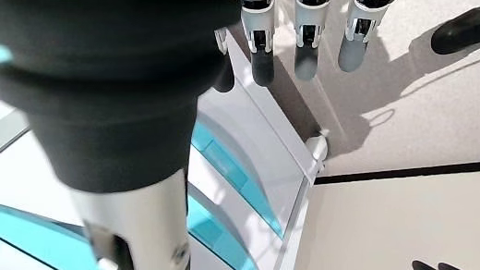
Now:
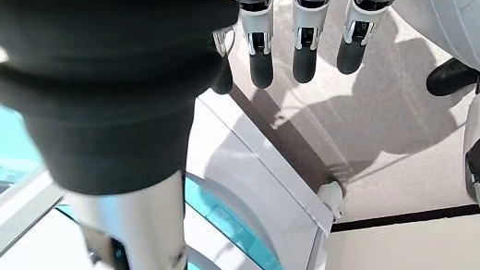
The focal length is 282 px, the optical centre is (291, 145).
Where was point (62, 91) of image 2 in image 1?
on the gripper
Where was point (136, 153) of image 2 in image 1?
on the gripper
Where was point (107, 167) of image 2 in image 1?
on the gripper
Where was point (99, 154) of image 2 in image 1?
on the gripper
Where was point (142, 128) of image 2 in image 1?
on the gripper
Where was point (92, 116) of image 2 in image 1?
on the gripper
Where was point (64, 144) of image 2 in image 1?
on the gripper
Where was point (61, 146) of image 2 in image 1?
on the gripper
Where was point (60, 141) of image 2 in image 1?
on the gripper
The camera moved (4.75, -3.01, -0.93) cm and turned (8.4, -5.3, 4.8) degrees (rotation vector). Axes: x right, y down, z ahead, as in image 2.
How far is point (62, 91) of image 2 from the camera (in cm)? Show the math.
In image 1: it moves with the camera, so can't triangulate
Depth by eye ≈ 4.3 cm
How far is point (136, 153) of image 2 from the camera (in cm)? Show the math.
In image 1: it moves with the camera, so can't triangulate
Depth by eye ≈ 5.2 cm
